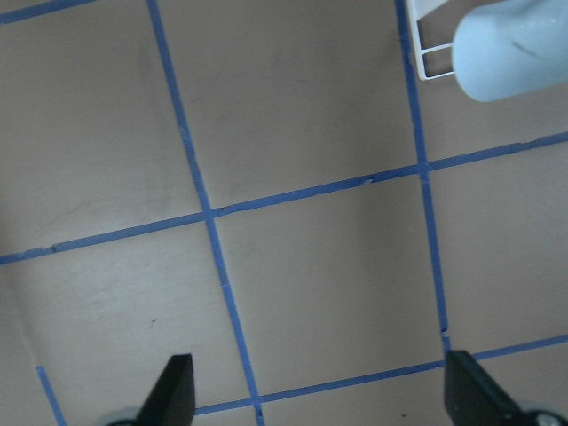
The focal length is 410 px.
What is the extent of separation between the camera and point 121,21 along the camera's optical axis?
410 mm

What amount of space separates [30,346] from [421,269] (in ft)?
1.55

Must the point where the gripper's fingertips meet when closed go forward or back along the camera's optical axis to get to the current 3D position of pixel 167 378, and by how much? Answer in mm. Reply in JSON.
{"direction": "back", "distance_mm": 33}

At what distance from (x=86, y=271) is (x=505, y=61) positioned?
45.8cm

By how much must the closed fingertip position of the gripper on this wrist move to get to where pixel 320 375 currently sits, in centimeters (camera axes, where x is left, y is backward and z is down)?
(-3.1, -34.2, 14.1)

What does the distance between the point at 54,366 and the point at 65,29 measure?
38.5cm

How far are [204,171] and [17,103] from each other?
205 mm

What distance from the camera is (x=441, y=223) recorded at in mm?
458

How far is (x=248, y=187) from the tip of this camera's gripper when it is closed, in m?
0.30

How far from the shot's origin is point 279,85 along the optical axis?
42.4cm

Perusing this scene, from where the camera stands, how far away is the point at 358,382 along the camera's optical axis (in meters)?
0.51

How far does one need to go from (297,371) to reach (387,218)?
215 mm

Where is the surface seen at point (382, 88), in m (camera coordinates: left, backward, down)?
(-0.100, -0.425, -0.128)

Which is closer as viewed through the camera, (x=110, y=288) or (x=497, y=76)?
(x=497, y=76)

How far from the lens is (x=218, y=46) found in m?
0.41

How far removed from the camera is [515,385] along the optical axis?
0.51m

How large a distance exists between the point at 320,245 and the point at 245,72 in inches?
7.94

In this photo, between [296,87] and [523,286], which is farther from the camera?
[523,286]

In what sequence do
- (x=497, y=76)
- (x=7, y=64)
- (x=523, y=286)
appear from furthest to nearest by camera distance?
(x=523, y=286)
(x=7, y=64)
(x=497, y=76)

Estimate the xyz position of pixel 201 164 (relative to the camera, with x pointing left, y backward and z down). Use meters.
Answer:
(0.090, -0.443, -0.052)

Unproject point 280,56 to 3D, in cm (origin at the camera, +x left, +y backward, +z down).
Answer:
(0.5, -41.7, -15.8)

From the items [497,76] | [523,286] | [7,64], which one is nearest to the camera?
[497,76]

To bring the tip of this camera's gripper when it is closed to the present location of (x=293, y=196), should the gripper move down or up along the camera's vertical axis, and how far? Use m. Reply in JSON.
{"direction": "up", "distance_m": 0.076}

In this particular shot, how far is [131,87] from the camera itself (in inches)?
16.71

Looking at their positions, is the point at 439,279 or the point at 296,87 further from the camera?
the point at 439,279

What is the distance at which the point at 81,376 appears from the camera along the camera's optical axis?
50.3 centimetres

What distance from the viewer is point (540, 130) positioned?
435 millimetres
